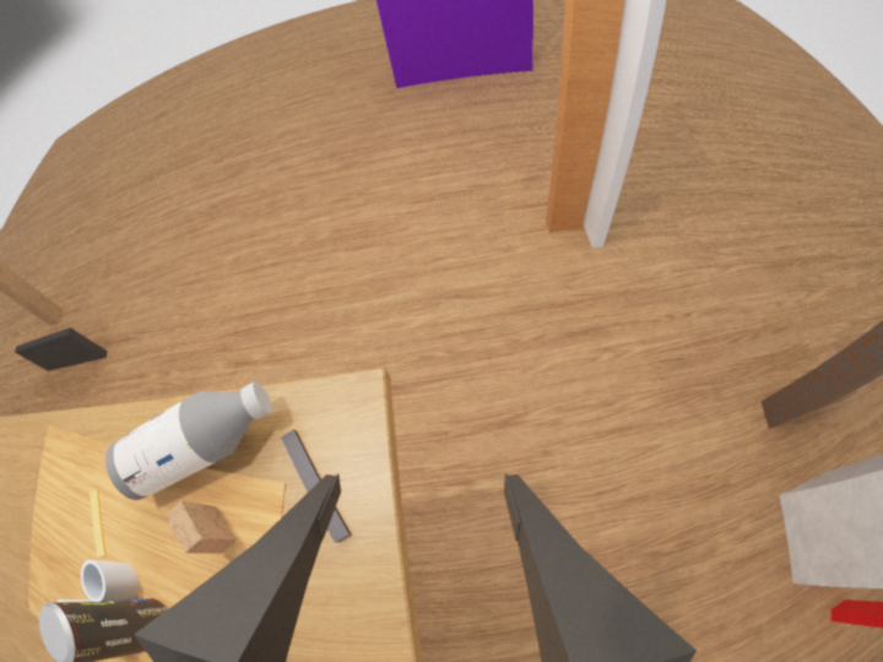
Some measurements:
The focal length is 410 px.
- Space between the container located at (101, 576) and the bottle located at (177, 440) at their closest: 8.0 cm
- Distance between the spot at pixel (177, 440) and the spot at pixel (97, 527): 21.1 cm
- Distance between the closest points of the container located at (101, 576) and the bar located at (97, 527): 2.3 cm
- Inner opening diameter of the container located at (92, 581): 3.7 cm
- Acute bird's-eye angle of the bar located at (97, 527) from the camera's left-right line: 70°
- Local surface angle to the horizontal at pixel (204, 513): 90°
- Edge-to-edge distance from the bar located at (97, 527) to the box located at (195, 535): 16.0 cm
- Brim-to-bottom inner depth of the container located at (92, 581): 4.7 cm
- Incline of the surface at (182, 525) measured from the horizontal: 0°
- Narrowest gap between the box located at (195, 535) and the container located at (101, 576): 11.8 cm
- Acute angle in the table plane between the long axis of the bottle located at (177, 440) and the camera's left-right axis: 27°
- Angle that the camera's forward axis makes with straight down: 27°
